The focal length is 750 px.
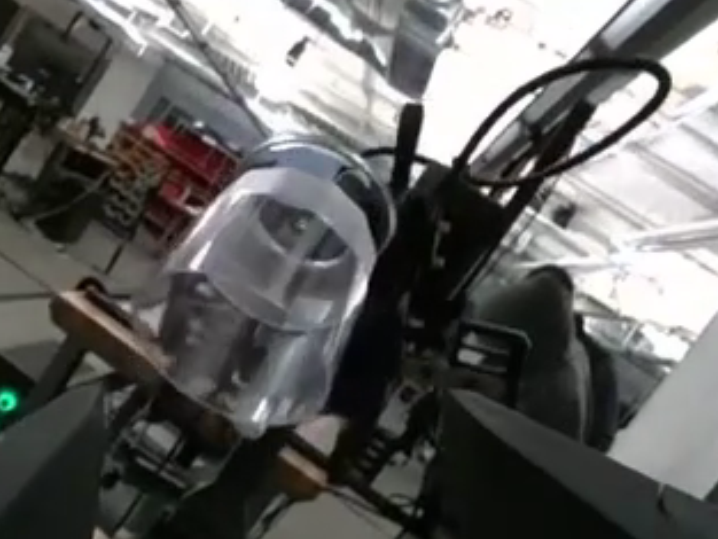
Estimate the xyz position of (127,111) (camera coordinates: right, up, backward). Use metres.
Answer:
(-1.693, 1.164, -5.273)

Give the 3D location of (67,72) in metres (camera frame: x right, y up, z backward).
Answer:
(-2.098, 1.435, -5.135)

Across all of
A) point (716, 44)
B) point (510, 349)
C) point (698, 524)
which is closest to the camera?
point (698, 524)

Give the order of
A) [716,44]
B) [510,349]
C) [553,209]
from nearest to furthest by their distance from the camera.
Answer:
1. [510,349]
2. [716,44]
3. [553,209]

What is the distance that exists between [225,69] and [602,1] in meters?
2.66

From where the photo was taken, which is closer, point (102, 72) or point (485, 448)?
point (485, 448)

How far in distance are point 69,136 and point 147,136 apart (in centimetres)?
58.3

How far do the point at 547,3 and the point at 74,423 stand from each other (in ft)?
12.84

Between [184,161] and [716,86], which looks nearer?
[716,86]

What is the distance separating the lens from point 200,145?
531.7 centimetres

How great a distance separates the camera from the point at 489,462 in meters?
0.09

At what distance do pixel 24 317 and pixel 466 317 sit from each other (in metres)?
3.81

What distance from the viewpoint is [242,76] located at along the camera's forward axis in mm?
5244

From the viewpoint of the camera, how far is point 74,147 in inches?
206.86

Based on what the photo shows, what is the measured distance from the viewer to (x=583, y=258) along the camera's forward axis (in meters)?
5.11

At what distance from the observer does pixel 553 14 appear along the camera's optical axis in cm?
377.1

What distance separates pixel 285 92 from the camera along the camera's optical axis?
5.25 m

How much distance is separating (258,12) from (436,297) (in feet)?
16.97

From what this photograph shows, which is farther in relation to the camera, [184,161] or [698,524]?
[184,161]

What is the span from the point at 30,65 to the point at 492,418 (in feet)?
18.85

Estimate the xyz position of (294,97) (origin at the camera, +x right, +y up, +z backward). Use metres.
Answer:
(-0.467, 1.206, -5.271)

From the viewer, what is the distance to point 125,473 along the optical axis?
8.629ft

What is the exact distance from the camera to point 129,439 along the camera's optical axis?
2663 millimetres
